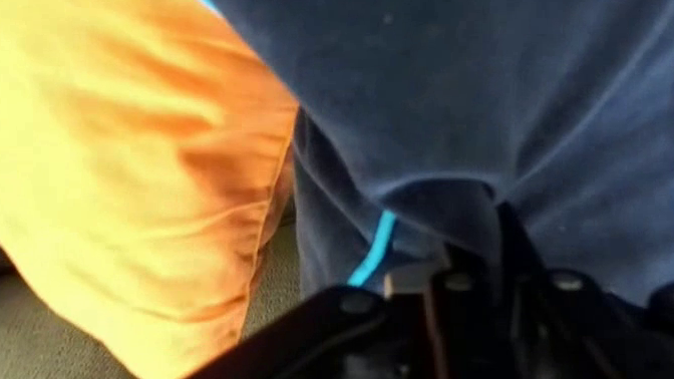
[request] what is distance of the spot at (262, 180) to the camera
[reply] 13.9 in
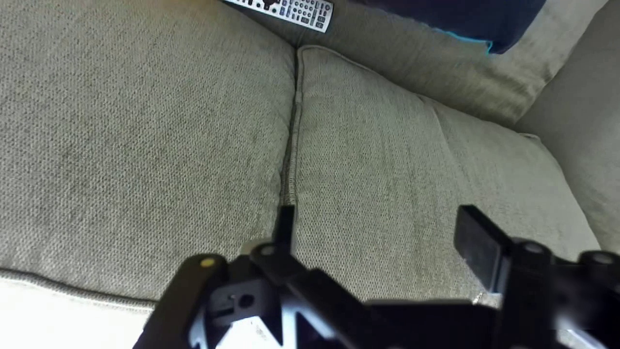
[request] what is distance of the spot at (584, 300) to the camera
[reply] 4.4 in
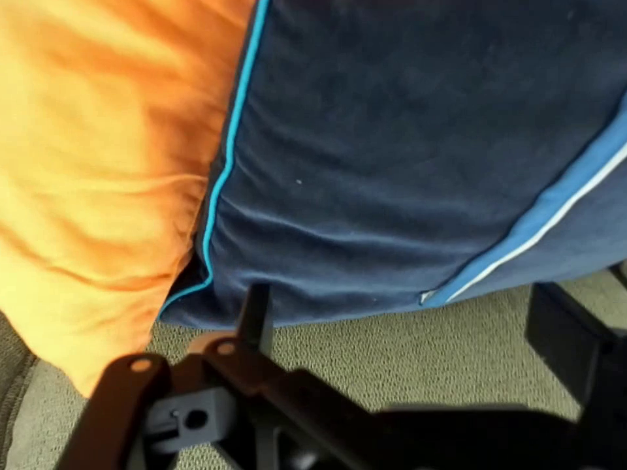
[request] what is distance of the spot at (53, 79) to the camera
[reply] 8.5 in
